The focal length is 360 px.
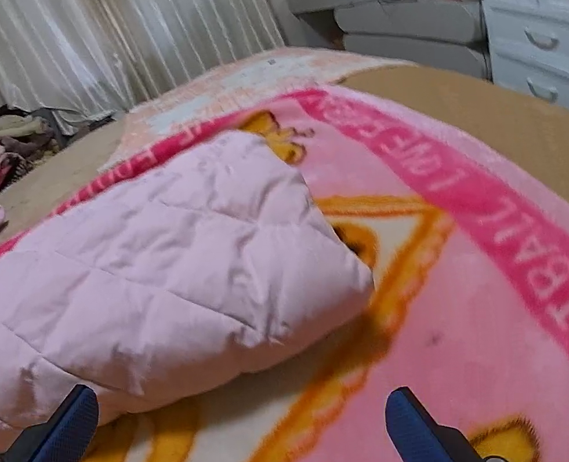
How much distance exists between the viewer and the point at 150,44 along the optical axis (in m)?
2.23

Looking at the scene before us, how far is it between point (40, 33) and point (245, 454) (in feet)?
9.53

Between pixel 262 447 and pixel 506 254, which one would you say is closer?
pixel 262 447

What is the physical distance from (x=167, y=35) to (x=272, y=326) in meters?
2.68

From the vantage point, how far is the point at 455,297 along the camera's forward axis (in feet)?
0.73

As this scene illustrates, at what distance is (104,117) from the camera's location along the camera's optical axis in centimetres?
223.7

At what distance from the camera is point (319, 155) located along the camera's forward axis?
447 millimetres

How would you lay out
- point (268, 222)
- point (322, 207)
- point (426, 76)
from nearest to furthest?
point (268, 222) → point (322, 207) → point (426, 76)

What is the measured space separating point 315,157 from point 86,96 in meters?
2.55

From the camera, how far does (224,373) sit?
19.4 centimetres

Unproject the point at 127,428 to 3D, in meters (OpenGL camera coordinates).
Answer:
(-0.113, -0.142, -0.212)

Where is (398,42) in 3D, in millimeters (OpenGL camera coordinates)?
(593, 971, -1563)

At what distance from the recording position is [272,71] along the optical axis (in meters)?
1.04

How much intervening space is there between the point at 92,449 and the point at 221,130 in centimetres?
53.3

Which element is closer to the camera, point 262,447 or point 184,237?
point 262,447

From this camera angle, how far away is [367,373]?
0.20 meters

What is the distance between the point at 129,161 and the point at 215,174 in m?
0.40

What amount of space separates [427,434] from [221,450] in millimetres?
154

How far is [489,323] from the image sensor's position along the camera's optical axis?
7.73 inches

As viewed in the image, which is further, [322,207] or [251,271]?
[322,207]

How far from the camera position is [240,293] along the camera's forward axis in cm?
19.8

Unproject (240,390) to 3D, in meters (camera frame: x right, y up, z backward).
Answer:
(-0.028, -0.105, -0.217)

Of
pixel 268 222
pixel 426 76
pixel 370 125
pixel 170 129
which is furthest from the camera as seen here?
pixel 170 129
